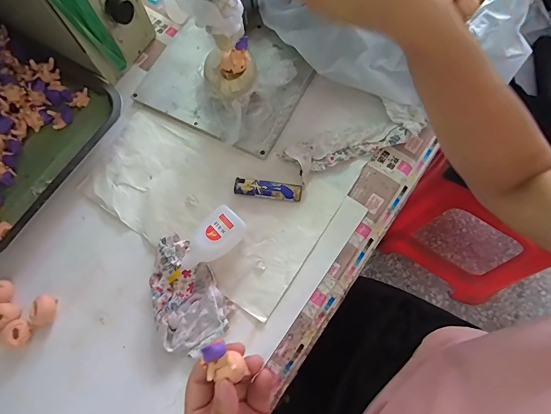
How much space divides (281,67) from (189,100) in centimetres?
12.8

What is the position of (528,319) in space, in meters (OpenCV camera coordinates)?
(0.714, 0.318, 1.029)

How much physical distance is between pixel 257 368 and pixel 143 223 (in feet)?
0.736

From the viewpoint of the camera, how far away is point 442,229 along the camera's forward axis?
43.32 inches

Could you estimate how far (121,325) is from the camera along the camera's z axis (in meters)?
0.403

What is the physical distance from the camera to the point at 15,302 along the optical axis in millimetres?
408

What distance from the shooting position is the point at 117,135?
1.562ft

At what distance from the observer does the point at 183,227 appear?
16.96 inches

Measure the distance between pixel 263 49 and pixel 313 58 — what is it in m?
0.083

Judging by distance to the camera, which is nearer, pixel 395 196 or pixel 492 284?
pixel 395 196

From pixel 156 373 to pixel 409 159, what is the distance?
14.92 inches

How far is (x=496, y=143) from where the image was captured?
303 millimetres

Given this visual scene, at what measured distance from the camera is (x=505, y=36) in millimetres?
394

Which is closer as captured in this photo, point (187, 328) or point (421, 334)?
point (187, 328)

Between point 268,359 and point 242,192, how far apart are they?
0.189 meters

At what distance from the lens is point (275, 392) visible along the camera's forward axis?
38.1 cm

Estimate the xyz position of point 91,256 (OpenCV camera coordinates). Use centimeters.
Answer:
(-21.5, 5.8, 42.5)

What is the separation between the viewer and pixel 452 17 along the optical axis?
0.789 ft

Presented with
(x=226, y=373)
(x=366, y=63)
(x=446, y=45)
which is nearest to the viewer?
(x=446, y=45)

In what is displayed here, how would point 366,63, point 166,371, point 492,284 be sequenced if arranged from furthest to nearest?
point 492,284 > point 366,63 > point 166,371

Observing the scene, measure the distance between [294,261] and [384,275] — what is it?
0.746 metres

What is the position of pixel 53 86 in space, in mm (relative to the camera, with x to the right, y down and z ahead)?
(-291, -158, 477)
